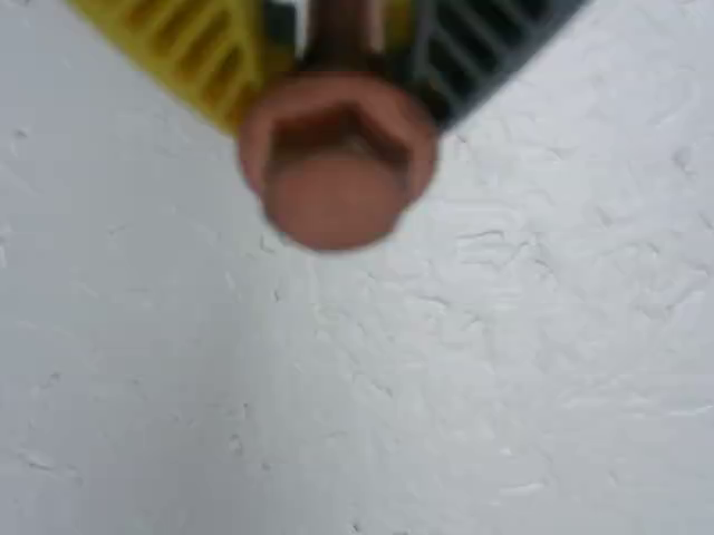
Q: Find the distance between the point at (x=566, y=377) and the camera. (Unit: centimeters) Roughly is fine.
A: 26 centimeters.
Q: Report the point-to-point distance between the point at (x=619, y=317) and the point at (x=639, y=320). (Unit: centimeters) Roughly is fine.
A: 1 centimeter.
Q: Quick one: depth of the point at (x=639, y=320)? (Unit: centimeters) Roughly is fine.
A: 26 centimeters.
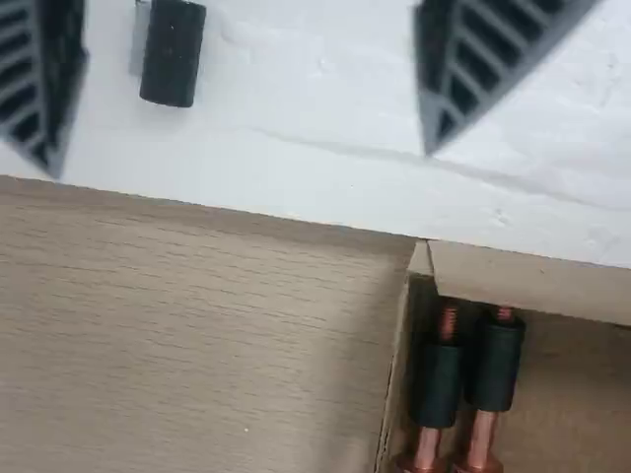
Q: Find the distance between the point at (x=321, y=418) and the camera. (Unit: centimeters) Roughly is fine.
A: 27 centimeters.
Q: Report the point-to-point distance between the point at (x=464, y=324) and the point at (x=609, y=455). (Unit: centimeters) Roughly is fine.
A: 11 centimeters.
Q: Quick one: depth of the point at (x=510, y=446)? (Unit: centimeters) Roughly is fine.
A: 26 centimeters.
